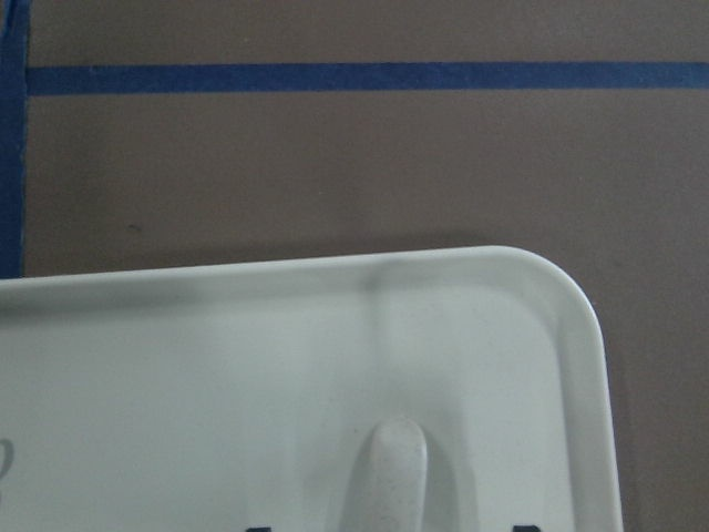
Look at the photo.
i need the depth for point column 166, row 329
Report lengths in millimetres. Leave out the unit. 164
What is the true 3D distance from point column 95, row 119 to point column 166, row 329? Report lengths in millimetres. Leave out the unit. 74
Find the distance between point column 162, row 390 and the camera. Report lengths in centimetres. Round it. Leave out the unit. 16
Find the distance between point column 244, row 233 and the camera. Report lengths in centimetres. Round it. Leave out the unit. 17
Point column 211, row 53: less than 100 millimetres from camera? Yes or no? No
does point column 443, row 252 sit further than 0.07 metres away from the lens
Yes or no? Yes
